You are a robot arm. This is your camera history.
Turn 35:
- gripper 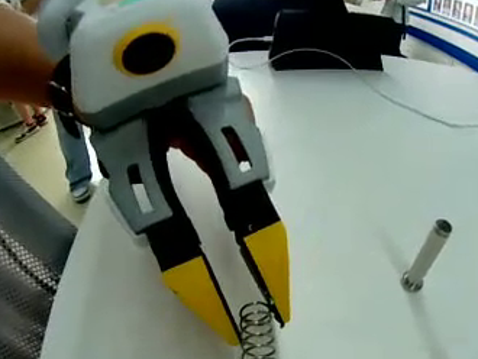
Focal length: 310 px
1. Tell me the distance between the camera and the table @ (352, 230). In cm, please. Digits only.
22.0
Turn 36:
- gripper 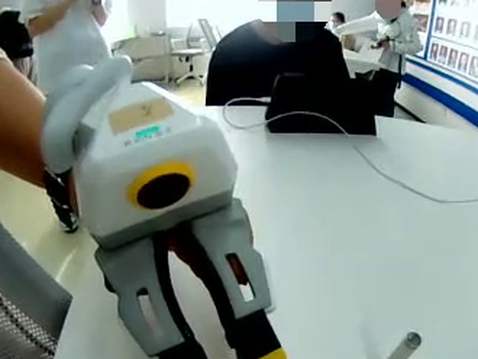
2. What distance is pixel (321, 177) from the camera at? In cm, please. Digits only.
42.9
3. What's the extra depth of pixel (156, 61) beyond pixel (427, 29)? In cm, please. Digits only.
138.5
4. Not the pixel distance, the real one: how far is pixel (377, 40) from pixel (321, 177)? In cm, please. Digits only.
214.7
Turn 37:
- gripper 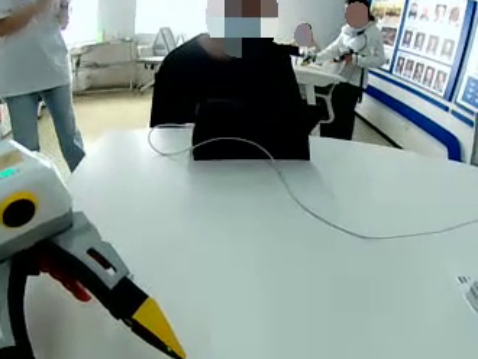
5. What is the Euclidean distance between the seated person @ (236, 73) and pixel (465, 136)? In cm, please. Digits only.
221.4
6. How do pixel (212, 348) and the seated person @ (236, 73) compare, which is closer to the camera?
pixel (212, 348)
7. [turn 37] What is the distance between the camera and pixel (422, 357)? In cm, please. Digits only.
22.6
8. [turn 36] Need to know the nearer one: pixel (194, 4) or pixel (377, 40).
pixel (377, 40)
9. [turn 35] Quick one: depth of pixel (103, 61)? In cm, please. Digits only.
10.9
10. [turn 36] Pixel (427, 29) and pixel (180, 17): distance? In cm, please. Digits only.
318.5
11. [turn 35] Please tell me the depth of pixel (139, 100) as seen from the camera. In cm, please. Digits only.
13.9
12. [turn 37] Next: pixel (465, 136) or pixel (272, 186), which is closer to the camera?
pixel (272, 186)
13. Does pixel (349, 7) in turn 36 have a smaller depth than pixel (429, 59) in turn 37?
No.
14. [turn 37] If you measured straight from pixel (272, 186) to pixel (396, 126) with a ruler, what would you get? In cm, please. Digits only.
313.7
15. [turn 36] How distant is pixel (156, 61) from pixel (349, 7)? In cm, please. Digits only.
285.4
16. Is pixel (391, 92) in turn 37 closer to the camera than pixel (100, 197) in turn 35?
No.
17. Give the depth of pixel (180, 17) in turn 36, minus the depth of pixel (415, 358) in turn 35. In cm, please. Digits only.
375.7
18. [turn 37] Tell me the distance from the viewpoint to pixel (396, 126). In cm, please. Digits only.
306.9
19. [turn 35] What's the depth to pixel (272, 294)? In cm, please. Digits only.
12.9
